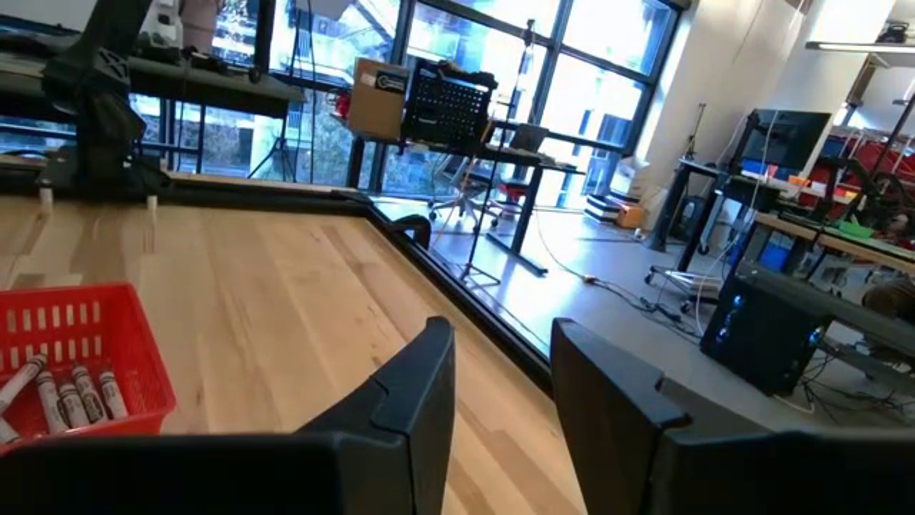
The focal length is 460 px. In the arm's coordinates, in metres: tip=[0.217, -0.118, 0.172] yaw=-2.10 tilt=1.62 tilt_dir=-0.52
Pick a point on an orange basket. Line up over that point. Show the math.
Orange basket: pixel (80, 324)
Where the gripper would land: below the image
Error right in the image ~ -0.253 m
Error up in the image ~ 0.193 m
Image right, in the arm's axes = (cos(yaw), sin(yaw)) = (cos(-2.10), sin(-2.10)) = (-0.505, -0.863)
Image up, in the arm's axes = (-sin(yaw), cos(yaw)) = (0.863, -0.505)
Move = error right * image right + error up * image up = -0.253 * (-0.505, -0.863) + 0.193 * (0.863, -0.505) = (0.294, 0.121) m
New position = tip + move = (0.217, -0.118) + (0.294, 0.121) = (0.511, 0.003) m
Length of the move = sqrt(0.294**2 + 0.121**2) = 0.318 m
Already lined up (within 0.02 m)? 0.318 >= 0.02, so no
